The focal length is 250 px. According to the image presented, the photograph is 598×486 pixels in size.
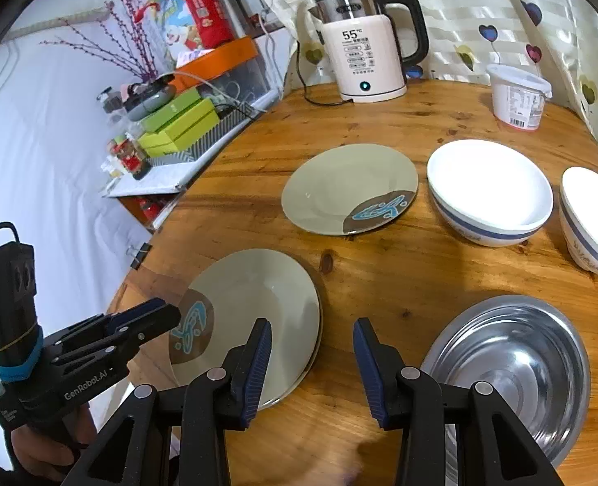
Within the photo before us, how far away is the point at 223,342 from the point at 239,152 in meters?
0.367

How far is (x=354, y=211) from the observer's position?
244mm

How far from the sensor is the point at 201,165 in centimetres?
53.5

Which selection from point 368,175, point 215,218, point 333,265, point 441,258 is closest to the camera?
point 441,258

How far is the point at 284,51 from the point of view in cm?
61.1

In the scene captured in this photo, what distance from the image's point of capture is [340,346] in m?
0.179

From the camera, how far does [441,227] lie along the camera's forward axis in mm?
209

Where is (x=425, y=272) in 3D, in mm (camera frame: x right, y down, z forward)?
(105, 24, 189)

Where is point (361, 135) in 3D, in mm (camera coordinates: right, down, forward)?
(92, -164, 350)

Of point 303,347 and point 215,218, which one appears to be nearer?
point 303,347

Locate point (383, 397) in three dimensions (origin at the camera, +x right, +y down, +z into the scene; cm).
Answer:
(2.6, 4.8, 6.5)

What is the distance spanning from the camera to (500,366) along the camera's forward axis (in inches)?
4.62

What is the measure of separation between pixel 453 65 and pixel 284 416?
2.290 feet

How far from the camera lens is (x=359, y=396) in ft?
0.489

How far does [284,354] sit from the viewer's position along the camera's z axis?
174 mm

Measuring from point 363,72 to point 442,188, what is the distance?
13.73 inches

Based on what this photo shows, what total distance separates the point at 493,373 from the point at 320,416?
12.9cm

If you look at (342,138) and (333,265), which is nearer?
(333,265)

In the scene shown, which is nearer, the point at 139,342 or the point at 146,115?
the point at 139,342

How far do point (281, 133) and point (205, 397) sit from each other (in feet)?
1.505

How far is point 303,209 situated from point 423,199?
127 mm

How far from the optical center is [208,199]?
15.17 inches

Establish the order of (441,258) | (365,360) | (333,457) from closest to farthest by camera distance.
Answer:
1. (365,360)
2. (333,457)
3. (441,258)
